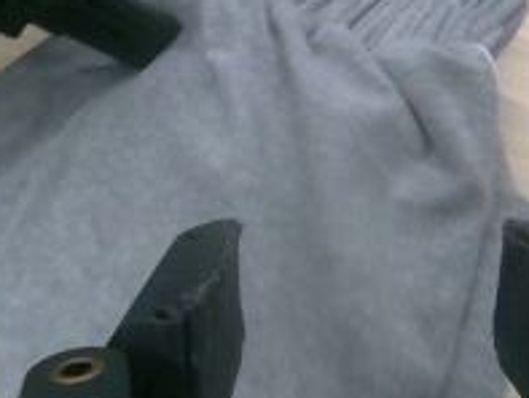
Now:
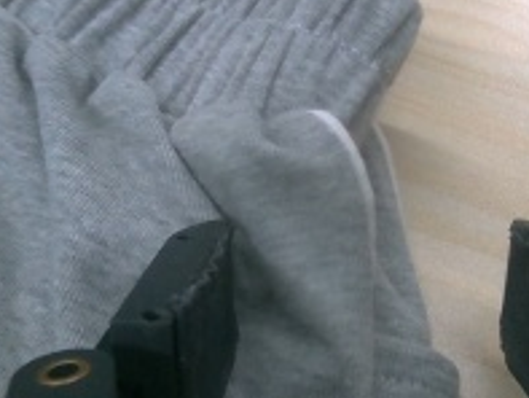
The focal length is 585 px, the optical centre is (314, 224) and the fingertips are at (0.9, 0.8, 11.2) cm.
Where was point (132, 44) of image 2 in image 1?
[338, 11]
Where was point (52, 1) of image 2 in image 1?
out of view
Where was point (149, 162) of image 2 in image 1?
[357, 66]
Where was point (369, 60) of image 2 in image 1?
[497, 26]
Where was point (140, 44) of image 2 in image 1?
[344, 11]
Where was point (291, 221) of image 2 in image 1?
[454, 98]
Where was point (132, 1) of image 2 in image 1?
out of view
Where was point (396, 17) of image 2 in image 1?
[515, 3]
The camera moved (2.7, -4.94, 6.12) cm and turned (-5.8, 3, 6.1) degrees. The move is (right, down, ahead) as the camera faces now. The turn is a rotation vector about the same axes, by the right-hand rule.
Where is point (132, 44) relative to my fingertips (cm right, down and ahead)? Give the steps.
In image 1: (338, 11)
Lens distortion: small
Without the rotation = (338, 11) rotated by (5.8, -3, -6.1) degrees = (281, -59)
Shift in x = 281 − 132 = 149 px
Pixels from centre = 281 − 314 = -33 px
Depth = (focal length × move right − pixels from centre × move ahead) ÷ shift = (585 × 2.7 − (-33) × 6.12) ÷ 149 = (1579.5 − (-201.96)) ÷ 149 = 1781.46 ÷ 149 = 12.0 cm
Right of the camera = (x − centre x) × depth ÷ focal length = (132 − 314) × 12.0 ÷ 585 = -3.7 cm
Down from the camera = (y − centre y) × depth ÷ focal length = (44 − 224) × 12.0 ÷ 585 = -3.7 cm
From the fingertips = (right, down, depth) − fingertips = (-3.7, -3.7, 12.0) − (0.9, 0.8, 11.2) = (-4.6, -4.5, 0.8) cm
Would the fingertips close on that exact spot? no
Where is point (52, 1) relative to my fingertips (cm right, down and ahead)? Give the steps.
In image 1: out of view, so can't triangulate
Depth ≈ 12.9 cm
Right of the camera = (x − centre x) × depth ÷ focal length = (52 − 314) × 12.9 ÷ 585 = -5.8 cm
Down from the camera = (y − centre y) × depth ÷ focal length = (1 − 224) × 12.9 ÷ 585 = -4.9 cm
From the fingertips = (right, down, depth) − fingertips = (-5.8, -4.9, 12.9) − (0.9, 0.8, 11.2) = (-6.7, -5.7, 1.7) cm
Would the fingertips close on that exact spot? no
